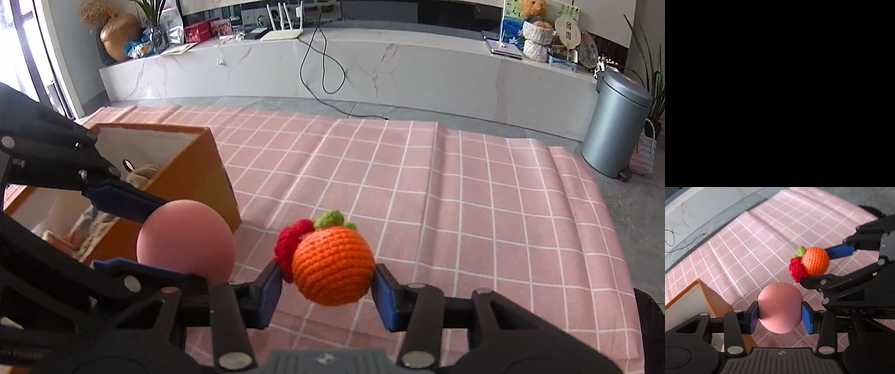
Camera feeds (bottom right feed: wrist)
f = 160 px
Which lies at a shorter distance from the camera: the point at (725,214) or the point at (823,276)?
(A) the point at (823,276)
(B) the point at (725,214)
(A)
Depth ordering question: the point at (877,247) in front of the point at (726,242) relative to the camera?
(A) Yes
(B) No
(A)
Distance of the point at (716,216) from the lens?
(A) 2.628 meters
(B) 5.575 meters
(C) 1.239 meters
(C)
Work out how far the point at (740,238) is from the camera's viewpoint.
(A) 0.414 meters
(B) 0.284 meters
(A)
The point at (719,310) — depth?
(A) 0.461 meters
(B) 1.011 meters
(C) 0.096 meters
(D) 0.211 meters
(D)
Give an estimate of the distance between the point at (740,238) and the point at (716,216).
(A) 0.557 meters
(B) 1.986 meters
(C) 1.052 meters
(C)
Estimate the real-world distance between the point at (725,214) and the point at (877,247).
(A) 0.891 meters
(B) 2.016 meters
(C) 1.340 meters
(D) 0.592 meters
(C)
